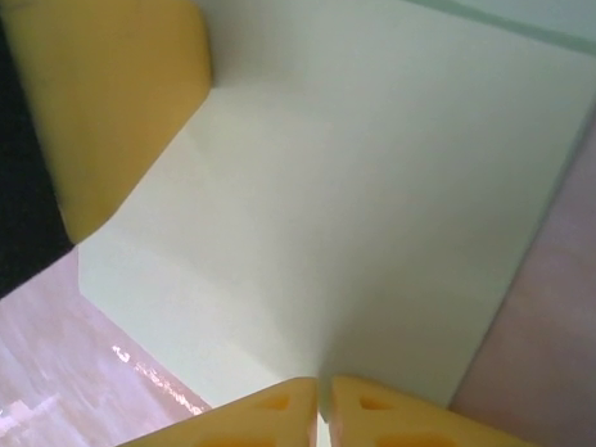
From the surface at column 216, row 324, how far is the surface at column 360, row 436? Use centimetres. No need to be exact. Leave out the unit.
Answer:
5
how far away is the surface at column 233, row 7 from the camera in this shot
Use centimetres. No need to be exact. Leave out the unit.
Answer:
8
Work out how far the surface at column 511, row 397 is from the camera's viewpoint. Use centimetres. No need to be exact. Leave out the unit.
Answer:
7
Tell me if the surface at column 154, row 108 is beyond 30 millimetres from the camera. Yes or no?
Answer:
Yes
